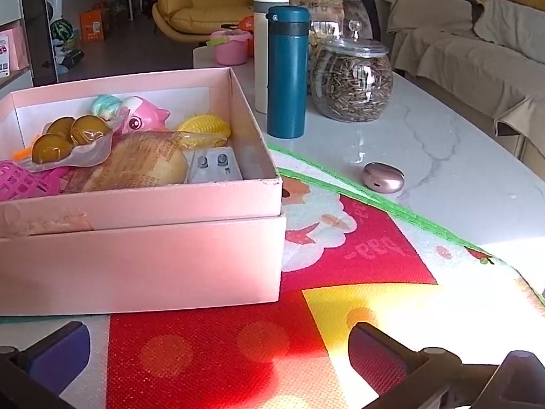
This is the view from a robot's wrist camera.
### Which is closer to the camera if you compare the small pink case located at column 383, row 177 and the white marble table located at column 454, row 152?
It looks like the small pink case is nearer.

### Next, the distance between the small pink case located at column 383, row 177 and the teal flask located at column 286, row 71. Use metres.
Somewhere around 0.225 metres.

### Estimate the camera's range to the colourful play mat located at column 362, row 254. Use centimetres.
Depth: 22.6 centimetres.

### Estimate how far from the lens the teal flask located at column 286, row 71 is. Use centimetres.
Looks like 58.1 centimetres.

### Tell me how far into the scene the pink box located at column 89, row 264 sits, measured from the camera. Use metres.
It's 0.169 metres away.

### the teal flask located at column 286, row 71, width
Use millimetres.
Close to 62 millimetres.

